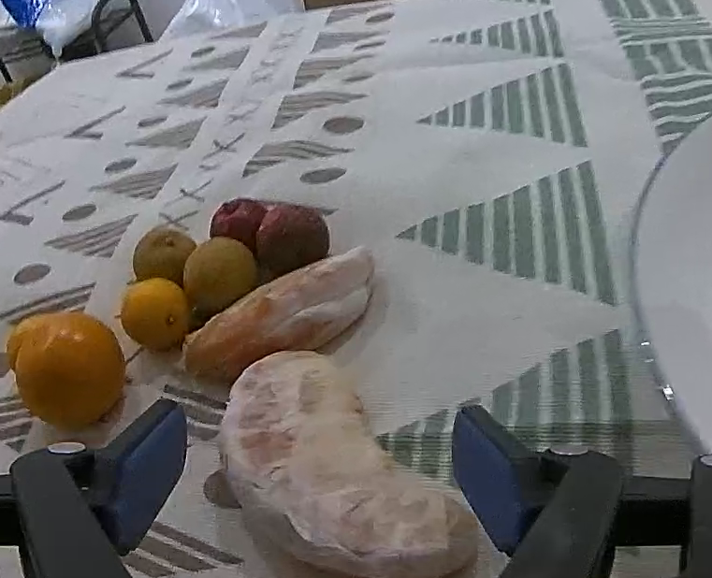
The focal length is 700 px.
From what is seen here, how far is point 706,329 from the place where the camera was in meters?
0.17

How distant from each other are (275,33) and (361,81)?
0.13 m

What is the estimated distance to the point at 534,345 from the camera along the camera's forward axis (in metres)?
0.20

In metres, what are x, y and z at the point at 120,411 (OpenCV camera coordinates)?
(-0.079, 0.042, 0.223)

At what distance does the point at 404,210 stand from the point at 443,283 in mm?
44

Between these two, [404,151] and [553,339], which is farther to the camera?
[404,151]

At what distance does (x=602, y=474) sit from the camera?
3.52 inches

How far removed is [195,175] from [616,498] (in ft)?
0.92

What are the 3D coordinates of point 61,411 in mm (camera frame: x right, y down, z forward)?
(-95, 41, 211)

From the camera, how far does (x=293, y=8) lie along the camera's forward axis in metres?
1.70

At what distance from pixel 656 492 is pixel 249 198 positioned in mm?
208

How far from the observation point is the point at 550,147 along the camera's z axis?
0.27 m

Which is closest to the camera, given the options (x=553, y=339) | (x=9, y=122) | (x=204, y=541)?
(x=204, y=541)

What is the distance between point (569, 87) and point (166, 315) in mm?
206

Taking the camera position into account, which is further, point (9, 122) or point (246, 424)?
point (9, 122)

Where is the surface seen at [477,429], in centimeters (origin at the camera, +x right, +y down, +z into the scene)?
(2.1, 2.4, 11.9)

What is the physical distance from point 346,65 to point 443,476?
0.850 ft

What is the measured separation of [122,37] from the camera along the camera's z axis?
5.953ft

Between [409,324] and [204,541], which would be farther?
[409,324]

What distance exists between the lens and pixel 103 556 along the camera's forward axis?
0.222 ft

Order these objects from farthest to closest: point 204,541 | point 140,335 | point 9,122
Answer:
point 9,122, point 140,335, point 204,541

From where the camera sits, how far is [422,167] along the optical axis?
28.1cm

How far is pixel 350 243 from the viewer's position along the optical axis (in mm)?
256
